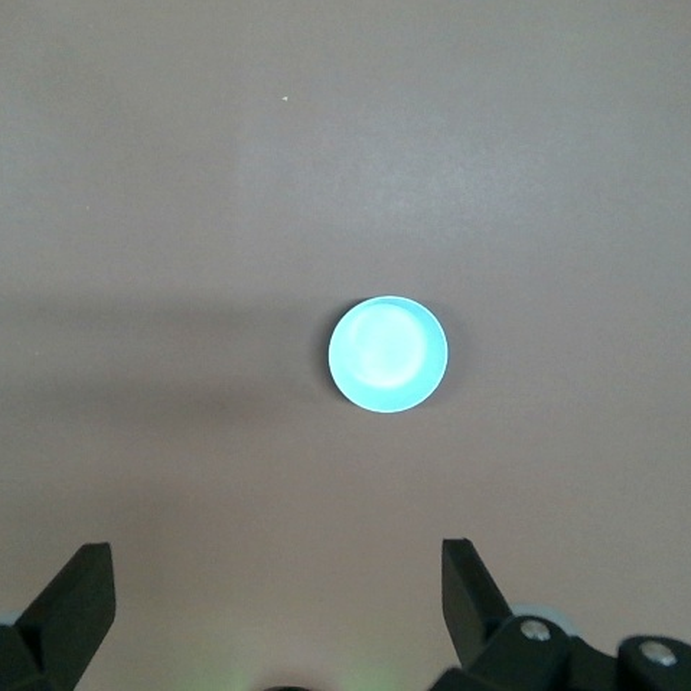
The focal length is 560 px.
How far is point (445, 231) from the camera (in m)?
0.573
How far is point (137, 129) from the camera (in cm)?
55.7
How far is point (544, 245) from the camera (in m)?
0.574
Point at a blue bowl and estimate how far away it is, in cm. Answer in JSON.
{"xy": [387, 355], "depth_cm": 59.3}
